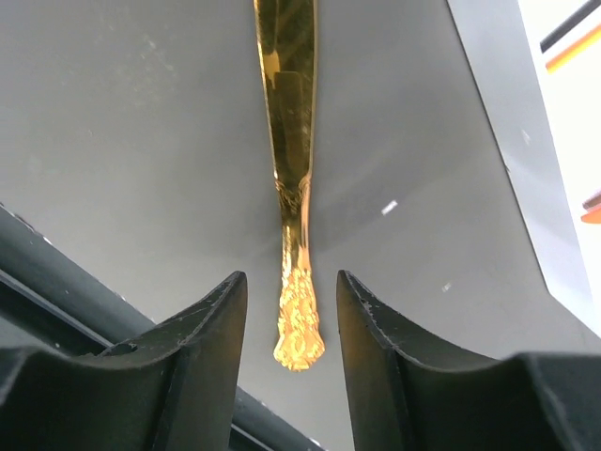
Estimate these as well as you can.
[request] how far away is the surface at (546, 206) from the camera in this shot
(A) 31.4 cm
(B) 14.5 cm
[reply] B
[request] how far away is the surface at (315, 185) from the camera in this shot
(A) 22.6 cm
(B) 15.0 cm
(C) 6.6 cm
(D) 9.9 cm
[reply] B
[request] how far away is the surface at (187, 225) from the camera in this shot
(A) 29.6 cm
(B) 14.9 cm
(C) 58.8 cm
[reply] B
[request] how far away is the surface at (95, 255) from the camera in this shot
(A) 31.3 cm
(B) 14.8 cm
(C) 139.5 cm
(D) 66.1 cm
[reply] B
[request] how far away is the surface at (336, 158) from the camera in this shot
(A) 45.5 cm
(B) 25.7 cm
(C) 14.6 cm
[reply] C
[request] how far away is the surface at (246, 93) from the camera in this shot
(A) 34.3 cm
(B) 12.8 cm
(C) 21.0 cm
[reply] B
